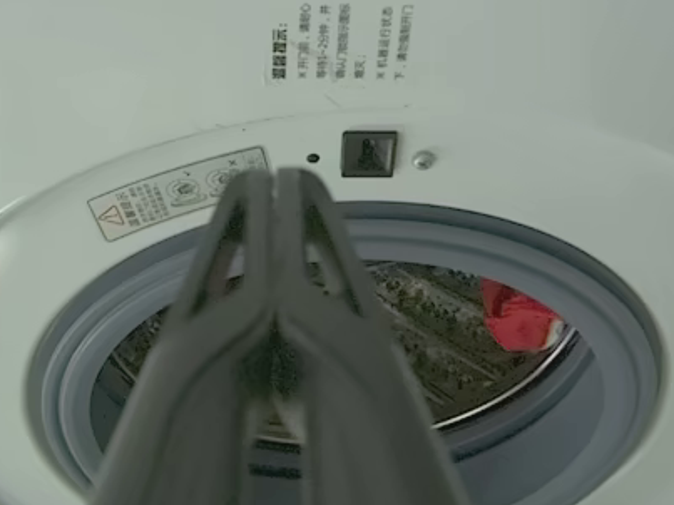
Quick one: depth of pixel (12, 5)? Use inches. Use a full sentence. Pixel (12, 5) is at a depth of 10.0 inches.
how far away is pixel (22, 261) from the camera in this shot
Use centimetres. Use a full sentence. Looking through the camera, pixel (22, 261) is about 36.7 centimetres away.
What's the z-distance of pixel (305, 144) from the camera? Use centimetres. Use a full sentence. The estimated depth of pixel (305, 144) from the camera is 33.0 centimetres.
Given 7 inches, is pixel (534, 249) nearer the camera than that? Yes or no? no
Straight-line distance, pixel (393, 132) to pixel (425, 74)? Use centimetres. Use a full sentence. Taking depth into account, pixel (393, 132) and pixel (425, 74) are 4.6 centimetres apart.
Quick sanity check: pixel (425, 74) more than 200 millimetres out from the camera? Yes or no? yes
